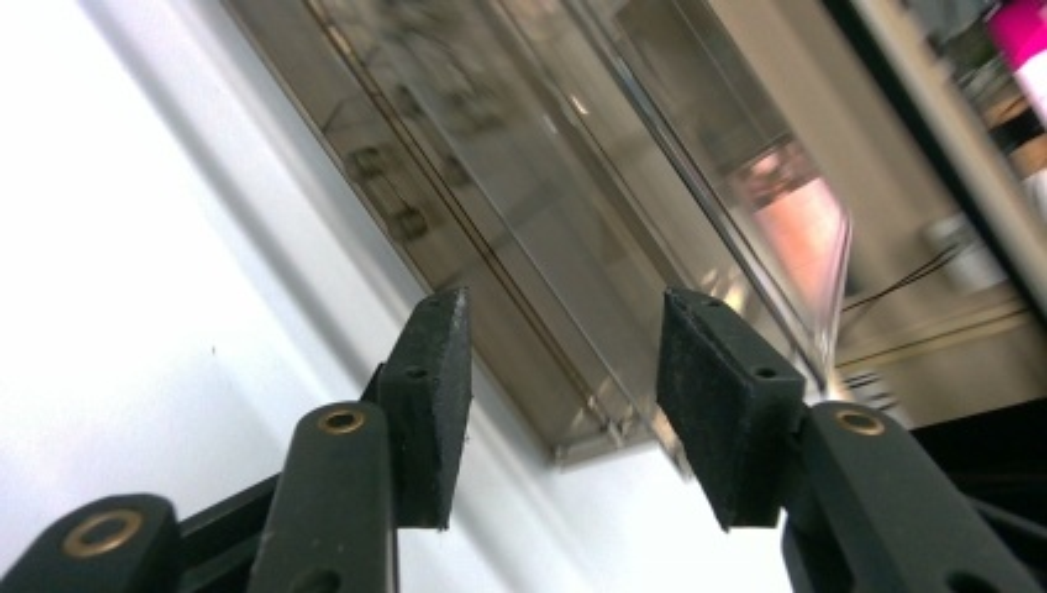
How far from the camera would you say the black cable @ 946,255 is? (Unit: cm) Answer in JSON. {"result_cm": 116.2}
